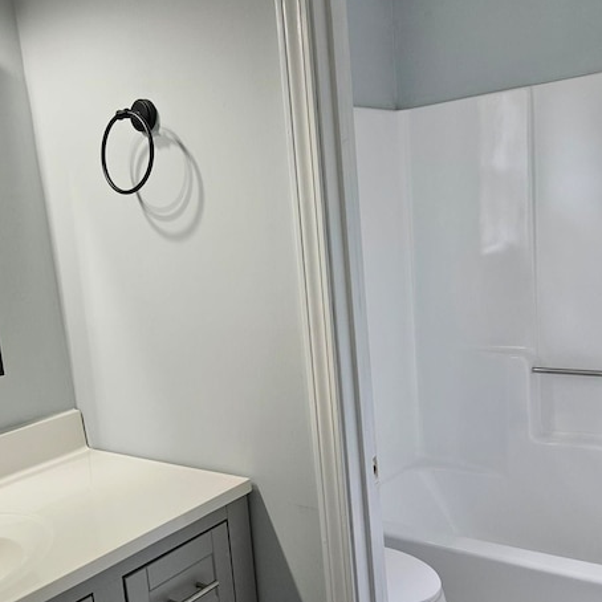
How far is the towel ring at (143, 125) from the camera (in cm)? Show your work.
Endpoints: (136, 99), (122, 195)
Physical size ≈ 19.9 cm
Size in the image = sqrt((136 - 122)^2 + (195 - 99)^2) = 97 px
Focal length ≈ 800 px
Depth = focal length * physical size / size in the image = 800 * 19.9 / 97 = 164.1 cm
